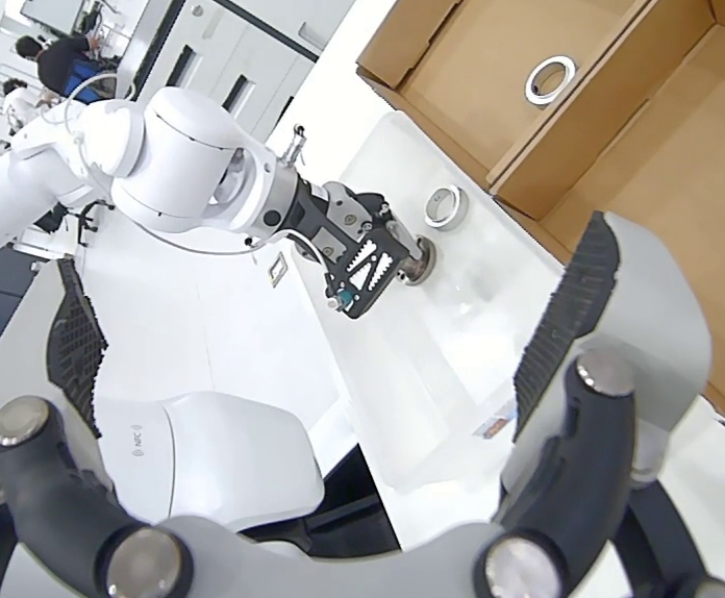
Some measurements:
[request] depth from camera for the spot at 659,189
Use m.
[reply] Approximately 0.370 meters
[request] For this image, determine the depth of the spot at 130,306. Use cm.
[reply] Approximately 369.1 centimeters
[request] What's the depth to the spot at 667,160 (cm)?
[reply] Approximately 37.0 centimeters
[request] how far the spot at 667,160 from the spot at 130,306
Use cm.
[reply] Approximately 388.5 centimeters
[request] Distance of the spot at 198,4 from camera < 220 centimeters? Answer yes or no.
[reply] Yes
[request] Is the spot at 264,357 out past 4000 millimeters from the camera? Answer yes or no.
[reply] No
